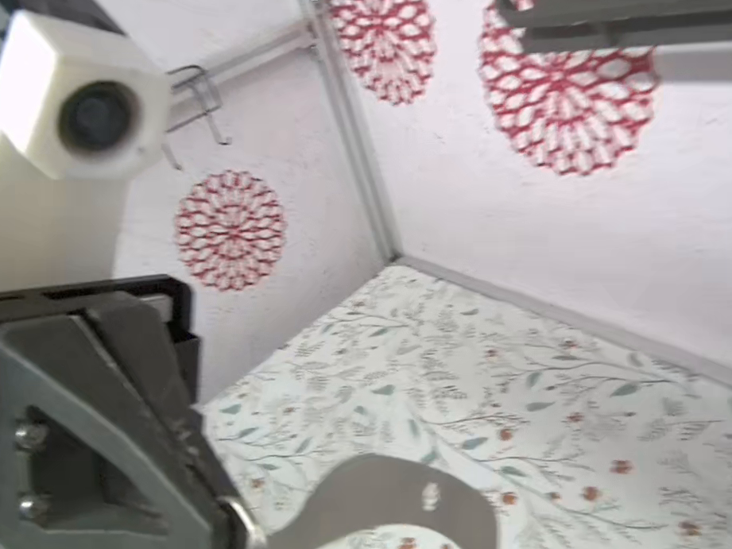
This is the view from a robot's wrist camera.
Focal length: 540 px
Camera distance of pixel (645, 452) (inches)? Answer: Roughly 19.0 inches.
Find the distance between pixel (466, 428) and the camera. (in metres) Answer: Roughly 0.578 metres.
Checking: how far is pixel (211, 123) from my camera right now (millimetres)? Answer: Roughly 761 millimetres.
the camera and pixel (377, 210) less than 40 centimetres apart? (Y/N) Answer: N.
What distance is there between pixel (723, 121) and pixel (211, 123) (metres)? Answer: Roughly 0.606 metres.
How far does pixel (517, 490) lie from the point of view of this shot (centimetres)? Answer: Roughly 49.4 centimetres.
